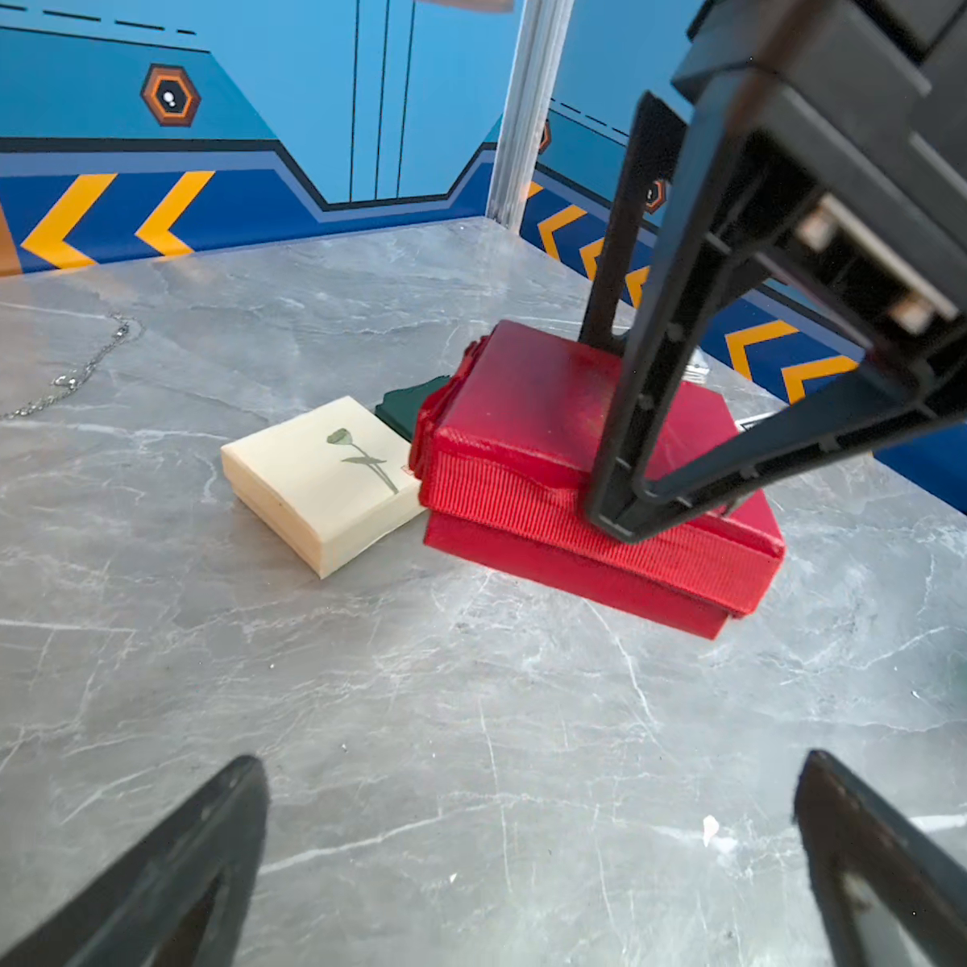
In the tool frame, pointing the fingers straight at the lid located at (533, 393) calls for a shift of 0.001 metres left and 0.041 metres up.
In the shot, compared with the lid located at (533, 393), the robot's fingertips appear lower.
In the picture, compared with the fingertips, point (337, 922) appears lower.
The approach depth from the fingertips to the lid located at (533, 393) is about 0.076 metres.
